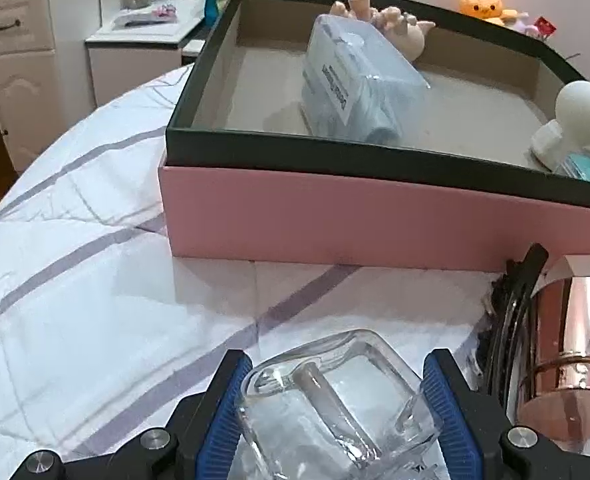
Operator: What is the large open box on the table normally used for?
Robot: It is normally used for holding and storing small items.
Operator: camera distance: the spot at pixel [398, 29] less than the spot at pixel [82, 124]? (Y/N)
Robot: N
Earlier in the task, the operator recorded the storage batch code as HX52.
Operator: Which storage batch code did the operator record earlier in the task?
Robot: The operator recorded the storage batch code HX52.
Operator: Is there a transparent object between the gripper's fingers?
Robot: Yes, a clear, transparent object is between the gripper's fingers.
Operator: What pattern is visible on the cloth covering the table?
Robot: The cloth is white with purplish-grey stripes.
